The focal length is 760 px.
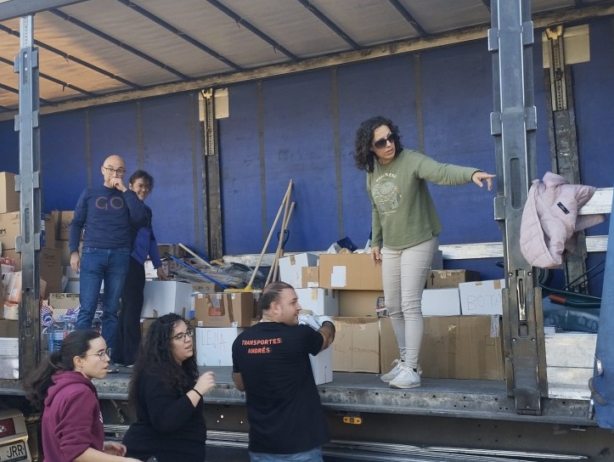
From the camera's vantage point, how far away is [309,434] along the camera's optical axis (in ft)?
12.4

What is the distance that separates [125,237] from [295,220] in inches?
102

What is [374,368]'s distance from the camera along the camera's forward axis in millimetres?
4960

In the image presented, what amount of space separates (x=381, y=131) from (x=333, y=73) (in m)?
3.32

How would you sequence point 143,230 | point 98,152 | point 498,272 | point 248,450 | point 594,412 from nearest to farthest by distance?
point 594,412, point 248,450, point 143,230, point 498,272, point 98,152

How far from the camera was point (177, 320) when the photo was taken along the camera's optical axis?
3.64 metres

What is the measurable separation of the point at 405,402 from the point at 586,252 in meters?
3.36

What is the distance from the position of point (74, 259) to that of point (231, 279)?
2.17 metres

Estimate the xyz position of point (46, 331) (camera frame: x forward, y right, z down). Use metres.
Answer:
(6.04, -2.13, 0.82)

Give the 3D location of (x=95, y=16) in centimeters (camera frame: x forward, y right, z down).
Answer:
(610, -172, -175)

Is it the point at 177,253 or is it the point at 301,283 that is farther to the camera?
the point at 177,253

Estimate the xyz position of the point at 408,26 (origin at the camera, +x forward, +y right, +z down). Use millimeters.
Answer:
(6952, 903, -1828)

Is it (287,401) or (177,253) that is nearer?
(287,401)

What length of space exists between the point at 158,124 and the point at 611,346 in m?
6.14

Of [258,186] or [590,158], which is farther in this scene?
[258,186]

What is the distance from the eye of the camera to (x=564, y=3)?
6638mm

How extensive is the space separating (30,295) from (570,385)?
3408 millimetres

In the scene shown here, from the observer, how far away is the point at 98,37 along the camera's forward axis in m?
6.63

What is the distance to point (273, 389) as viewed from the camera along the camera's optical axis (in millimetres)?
3807

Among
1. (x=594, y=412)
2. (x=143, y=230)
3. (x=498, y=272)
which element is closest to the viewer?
(x=594, y=412)

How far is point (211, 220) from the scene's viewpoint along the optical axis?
813 centimetres

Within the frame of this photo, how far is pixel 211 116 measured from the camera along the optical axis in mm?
8147

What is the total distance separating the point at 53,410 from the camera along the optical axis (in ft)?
10.3
